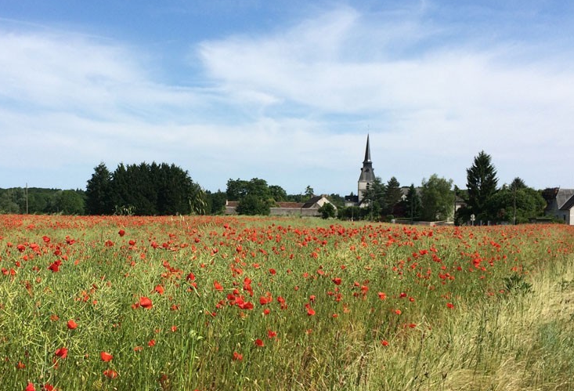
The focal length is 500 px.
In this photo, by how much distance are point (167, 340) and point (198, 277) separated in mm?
1384

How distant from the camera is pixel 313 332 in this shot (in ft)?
13.2

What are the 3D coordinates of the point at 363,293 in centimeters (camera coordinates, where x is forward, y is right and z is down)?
(481, 72, 93)

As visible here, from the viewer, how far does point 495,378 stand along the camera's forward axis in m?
3.70

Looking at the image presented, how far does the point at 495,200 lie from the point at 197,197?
2432 inches

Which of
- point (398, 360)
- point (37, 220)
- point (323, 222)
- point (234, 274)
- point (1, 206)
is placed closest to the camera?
point (398, 360)

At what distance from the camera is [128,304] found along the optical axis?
11.5 ft

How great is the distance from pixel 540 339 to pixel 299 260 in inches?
107

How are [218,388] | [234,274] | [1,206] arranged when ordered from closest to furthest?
1. [218,388]
2. [234,274]
3. [1,206]

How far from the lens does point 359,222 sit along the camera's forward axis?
985 inches

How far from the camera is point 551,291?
709 cm

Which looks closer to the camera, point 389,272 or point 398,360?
point 398,360

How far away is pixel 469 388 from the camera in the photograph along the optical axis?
367 centimetres

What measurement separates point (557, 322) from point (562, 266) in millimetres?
5314

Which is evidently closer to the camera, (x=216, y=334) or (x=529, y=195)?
(x=216, y=334)

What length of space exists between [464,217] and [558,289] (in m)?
62.8

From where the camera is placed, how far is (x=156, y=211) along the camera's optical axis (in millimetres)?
46298

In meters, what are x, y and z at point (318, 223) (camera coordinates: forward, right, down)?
(22.06, 1.33, 1.25)

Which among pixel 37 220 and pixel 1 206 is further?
pixel 1 206

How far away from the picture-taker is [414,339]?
178 inches

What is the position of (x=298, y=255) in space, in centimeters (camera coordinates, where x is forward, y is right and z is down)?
(670, 15, 81)

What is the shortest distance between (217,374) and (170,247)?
3539mm

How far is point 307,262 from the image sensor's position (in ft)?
20.2
